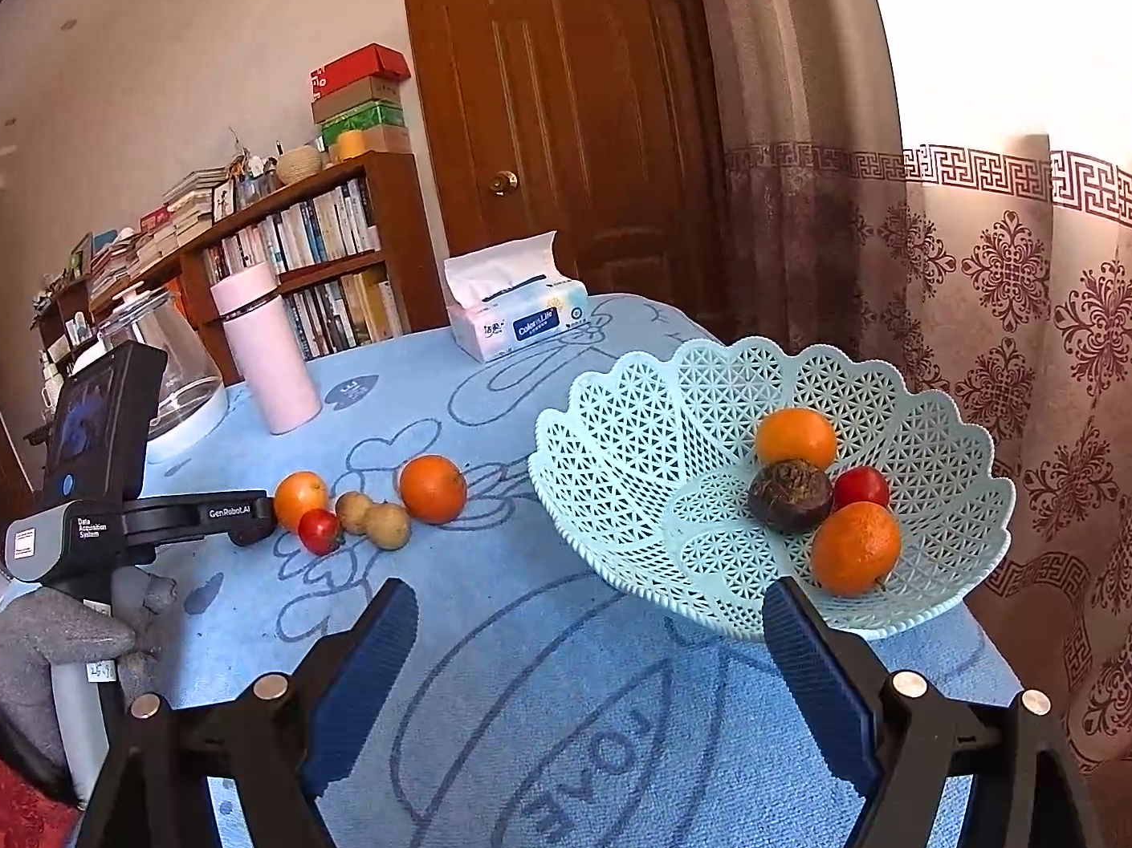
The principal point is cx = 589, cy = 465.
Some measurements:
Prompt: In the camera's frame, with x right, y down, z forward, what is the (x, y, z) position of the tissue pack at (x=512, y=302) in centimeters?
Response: (-7.1, -14.6, 46.0)

